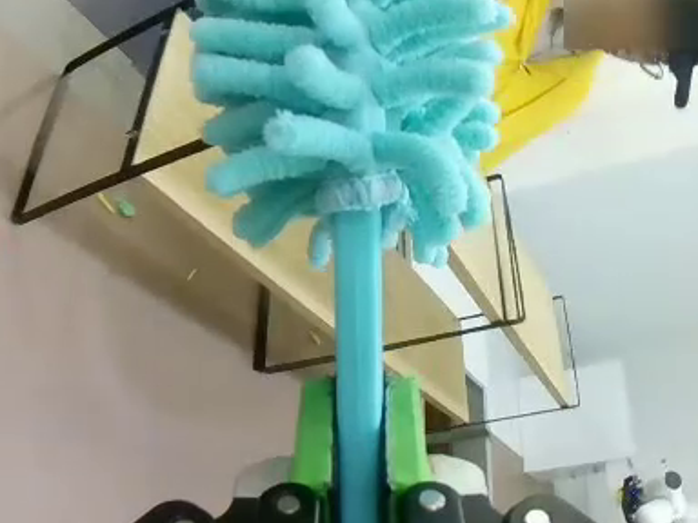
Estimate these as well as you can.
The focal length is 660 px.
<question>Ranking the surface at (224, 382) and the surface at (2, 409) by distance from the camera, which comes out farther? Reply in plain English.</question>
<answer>Probably the surface at (224, 382).</answer>
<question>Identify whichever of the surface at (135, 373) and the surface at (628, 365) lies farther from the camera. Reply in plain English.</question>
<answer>Farther: the surface at (628, 365)</answer>
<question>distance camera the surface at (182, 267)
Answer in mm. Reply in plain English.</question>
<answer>Around 772 mm.</answer>
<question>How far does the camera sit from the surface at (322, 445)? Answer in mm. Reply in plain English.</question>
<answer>Approximately 122 mm.</answer>
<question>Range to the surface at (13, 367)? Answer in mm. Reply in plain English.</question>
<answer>It's 521 mm away.</answer>
